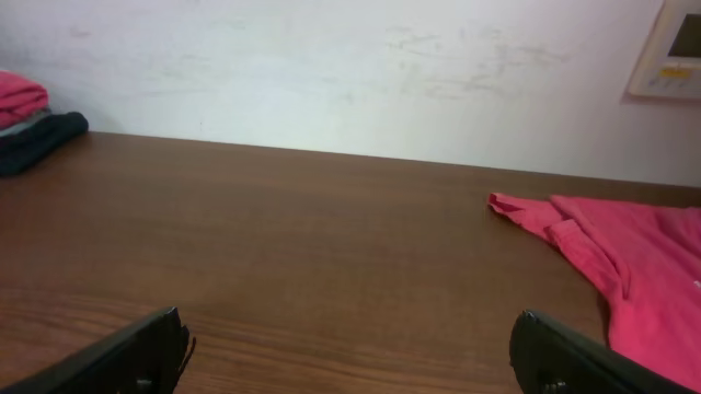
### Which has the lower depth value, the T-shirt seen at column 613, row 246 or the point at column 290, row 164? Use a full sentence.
For the T-shirt seen at column 613, row 246 versus the point at column 290, row 164, closer to the camera is the T-shirt seen at column 613, row 246.

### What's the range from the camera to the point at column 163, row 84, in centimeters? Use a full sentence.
The point at column 163, row 84 appears at a camera distance of 61.4 cm.

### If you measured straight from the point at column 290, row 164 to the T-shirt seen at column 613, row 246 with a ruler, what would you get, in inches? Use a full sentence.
The 3D distance between the point at column 290, row 164 and the T-shirt seen at column 613, row 246 comes to 17.6 in.

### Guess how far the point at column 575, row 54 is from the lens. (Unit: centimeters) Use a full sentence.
Measured from the camera, the point at column 575, row 54 is 50.9 cm away.

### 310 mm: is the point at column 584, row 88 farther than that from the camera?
Yes.

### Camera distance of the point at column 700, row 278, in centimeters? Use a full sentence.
The distance between the lens and the point at column 700, row 278 is 36.5 cm.

